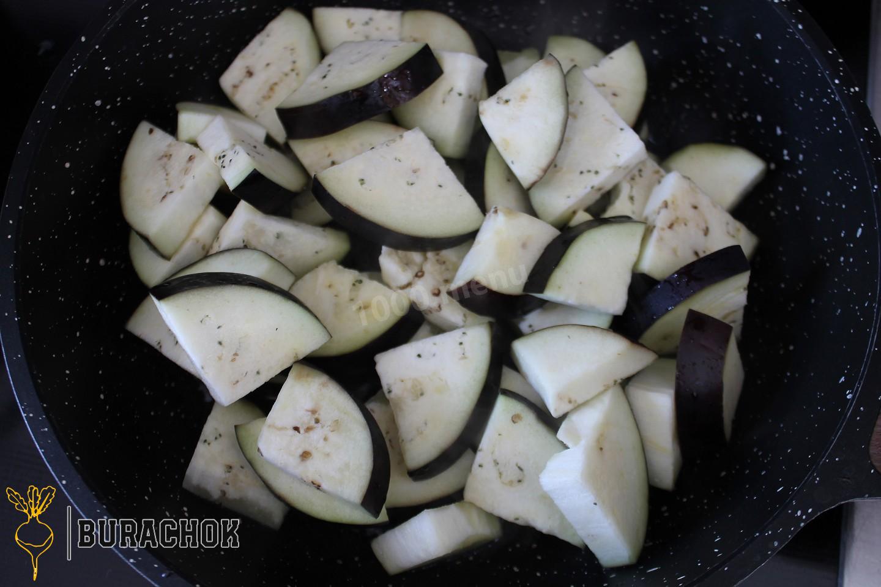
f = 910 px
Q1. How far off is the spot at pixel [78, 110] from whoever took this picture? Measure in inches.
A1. around 11.0 in

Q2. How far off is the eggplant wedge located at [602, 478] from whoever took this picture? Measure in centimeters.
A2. around 26.3 cm

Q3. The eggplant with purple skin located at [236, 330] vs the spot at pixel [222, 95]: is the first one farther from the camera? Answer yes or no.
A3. no

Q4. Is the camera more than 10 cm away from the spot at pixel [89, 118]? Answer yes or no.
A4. yes

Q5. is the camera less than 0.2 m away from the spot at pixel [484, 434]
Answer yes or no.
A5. no

